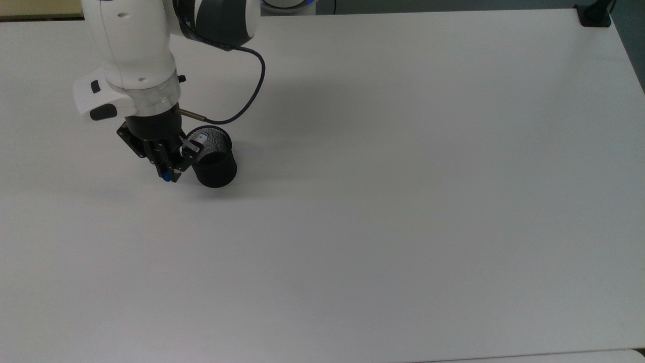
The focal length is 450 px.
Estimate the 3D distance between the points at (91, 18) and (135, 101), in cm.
11.2
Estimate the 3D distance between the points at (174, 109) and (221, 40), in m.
0.129
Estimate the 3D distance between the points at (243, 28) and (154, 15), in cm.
10.7
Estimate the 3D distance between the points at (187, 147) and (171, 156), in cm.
4.4
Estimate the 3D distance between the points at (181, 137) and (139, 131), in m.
0.066
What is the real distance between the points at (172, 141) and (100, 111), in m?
0.118
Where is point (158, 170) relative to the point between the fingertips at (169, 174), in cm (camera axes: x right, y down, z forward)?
-1.0, -0.7, -2.3
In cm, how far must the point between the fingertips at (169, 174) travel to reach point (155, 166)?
3.5
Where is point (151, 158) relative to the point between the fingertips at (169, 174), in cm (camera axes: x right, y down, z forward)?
-1.2, -2.6, -4.7
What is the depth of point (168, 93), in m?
0.580
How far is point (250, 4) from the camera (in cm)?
55.1
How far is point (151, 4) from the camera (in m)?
0.487
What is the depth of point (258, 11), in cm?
57.4
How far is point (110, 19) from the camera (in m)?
0.472
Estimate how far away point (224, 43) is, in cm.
56.9
